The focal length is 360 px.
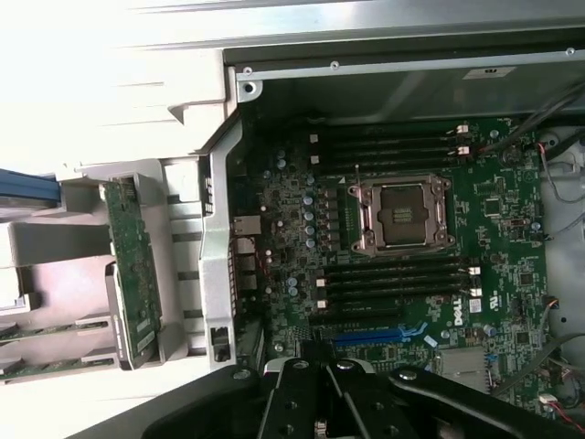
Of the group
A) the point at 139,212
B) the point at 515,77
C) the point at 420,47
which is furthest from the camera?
the point at 139,212

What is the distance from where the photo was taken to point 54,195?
1.048 feet

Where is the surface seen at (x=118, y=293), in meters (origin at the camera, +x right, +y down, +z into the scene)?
(-0.140, 0.056, 0.289)

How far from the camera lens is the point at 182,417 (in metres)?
0.083

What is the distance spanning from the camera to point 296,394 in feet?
0.295

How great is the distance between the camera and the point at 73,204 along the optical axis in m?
0.335

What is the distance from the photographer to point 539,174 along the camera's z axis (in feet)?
1.176

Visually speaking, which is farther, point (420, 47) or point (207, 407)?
point (420, 47)

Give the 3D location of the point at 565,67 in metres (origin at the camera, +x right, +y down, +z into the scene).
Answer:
(0.189, -0.108, 0.246)

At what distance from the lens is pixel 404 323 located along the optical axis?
1.165 ft

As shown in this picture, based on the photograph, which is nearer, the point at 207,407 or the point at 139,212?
the point at 207,407

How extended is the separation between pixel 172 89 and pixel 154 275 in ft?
0.651

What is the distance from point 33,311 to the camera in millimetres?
360

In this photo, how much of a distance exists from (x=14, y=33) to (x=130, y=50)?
12.2 centimetres

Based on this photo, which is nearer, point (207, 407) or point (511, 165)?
point (207, 407)

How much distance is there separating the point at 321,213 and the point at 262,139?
0.303ft

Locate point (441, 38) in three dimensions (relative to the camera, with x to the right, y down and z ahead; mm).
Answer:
(91, -112, 215)

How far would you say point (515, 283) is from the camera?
35.6 cm

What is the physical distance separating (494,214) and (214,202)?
0.931ft

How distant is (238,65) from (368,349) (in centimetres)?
28.3

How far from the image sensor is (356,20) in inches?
14.42

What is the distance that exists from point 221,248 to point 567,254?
13.97 inches

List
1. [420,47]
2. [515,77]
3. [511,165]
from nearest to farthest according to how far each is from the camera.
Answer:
1. [420,47]
2. [515,77]
3. [511,165]
